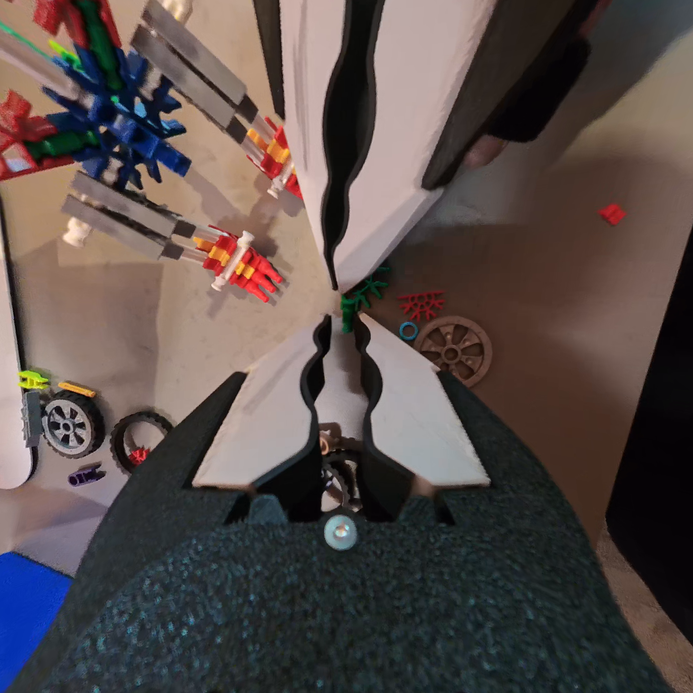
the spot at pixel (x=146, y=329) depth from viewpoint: 18 centimetres
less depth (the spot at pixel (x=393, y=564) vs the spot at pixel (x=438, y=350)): the spot at pixel (x=393, y=564)
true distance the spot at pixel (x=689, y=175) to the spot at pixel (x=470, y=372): 12 centimetres
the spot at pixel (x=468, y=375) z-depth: 15 centimetres
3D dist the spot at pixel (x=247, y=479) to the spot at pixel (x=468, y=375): 12 centimetres
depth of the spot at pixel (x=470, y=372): 15 centimetres
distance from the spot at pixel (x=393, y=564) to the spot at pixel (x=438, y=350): 11 centimetres
